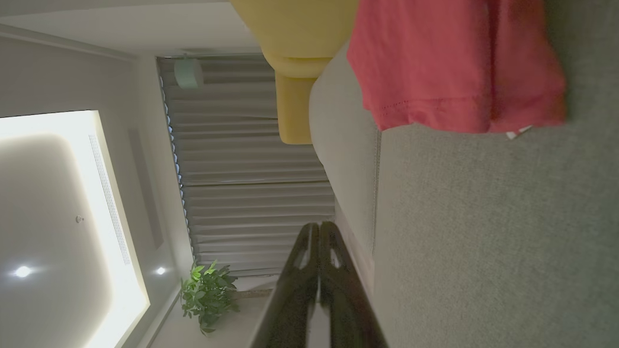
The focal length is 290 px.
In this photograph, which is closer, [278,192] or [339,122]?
[339,122]

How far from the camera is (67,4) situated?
1623 mm

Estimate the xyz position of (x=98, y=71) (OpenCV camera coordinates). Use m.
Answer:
(-1.991, -0.964, 2.861)

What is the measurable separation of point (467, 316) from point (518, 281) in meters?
0.055

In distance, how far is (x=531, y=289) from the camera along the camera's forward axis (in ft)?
0.438

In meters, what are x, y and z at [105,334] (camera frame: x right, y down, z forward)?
(-2.019, 1.582, 2.704)

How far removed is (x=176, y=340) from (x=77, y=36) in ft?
9.856

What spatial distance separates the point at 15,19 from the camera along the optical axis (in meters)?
1.720

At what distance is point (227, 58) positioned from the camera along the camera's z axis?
138.62 inches

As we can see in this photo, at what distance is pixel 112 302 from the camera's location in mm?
2908

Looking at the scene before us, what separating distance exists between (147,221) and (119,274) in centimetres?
71.3

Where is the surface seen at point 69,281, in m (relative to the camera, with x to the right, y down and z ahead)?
(-2.077, 0.924, 2.418)

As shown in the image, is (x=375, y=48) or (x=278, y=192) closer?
(x=375, y=48)

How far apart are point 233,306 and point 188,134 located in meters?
2.231

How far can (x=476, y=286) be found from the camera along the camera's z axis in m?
0.172

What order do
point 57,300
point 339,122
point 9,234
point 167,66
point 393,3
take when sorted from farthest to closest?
point 167,66 > point 57,300 > point 9,234 > point 339,122 > point 393,3

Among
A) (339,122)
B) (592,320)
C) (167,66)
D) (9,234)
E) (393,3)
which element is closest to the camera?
(592,320)

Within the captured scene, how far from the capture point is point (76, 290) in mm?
2478

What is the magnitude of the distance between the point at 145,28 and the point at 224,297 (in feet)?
9.227

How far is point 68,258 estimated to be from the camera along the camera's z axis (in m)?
2.433

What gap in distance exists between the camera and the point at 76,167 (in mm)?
2612

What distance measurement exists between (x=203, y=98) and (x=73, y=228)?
1924mm

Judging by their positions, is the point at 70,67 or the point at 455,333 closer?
the point at 455,333
